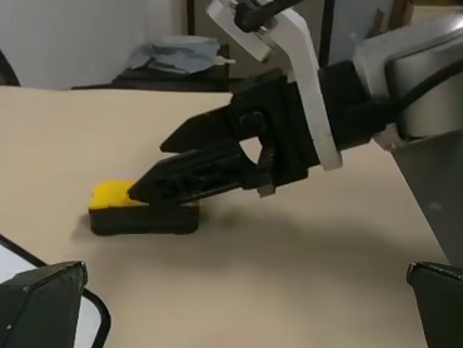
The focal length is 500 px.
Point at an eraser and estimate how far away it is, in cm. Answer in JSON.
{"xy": [139, 208], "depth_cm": 31.5}
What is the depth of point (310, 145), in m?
0.270
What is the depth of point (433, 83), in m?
0.242
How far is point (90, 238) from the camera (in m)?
0.320
